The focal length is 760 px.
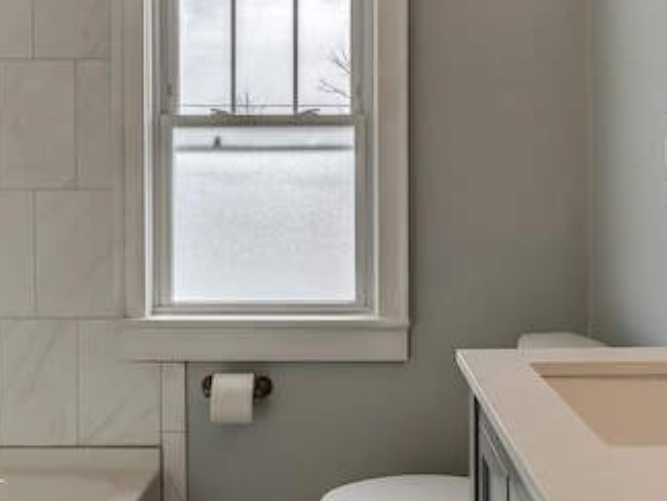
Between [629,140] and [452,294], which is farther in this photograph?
[452,294]

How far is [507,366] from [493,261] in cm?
99

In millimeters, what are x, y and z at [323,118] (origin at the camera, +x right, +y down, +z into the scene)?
(-30, -403, 2301)

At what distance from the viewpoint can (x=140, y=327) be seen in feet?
7.43

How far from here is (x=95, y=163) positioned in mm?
2278

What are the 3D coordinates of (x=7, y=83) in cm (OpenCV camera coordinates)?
(-96, -49, 226)

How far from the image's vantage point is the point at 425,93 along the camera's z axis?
2216 millimetres

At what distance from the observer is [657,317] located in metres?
1.75

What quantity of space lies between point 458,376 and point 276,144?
0.89 metres

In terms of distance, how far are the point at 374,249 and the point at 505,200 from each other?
416 mm

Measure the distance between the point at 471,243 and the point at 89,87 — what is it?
47.9 inches

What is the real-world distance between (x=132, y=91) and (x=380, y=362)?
1073 mm

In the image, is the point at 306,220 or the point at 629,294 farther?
the point at 306,220

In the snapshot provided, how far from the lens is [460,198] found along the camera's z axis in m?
2.24

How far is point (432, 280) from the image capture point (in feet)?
7.40

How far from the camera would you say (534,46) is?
2197 mm

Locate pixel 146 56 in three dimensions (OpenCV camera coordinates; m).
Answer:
(-0.55, -0.57, 2.23)

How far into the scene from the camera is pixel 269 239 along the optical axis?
235cm

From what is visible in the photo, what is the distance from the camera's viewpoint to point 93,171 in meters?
2.28

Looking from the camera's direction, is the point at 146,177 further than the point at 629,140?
Yes

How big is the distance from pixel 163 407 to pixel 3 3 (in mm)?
1278
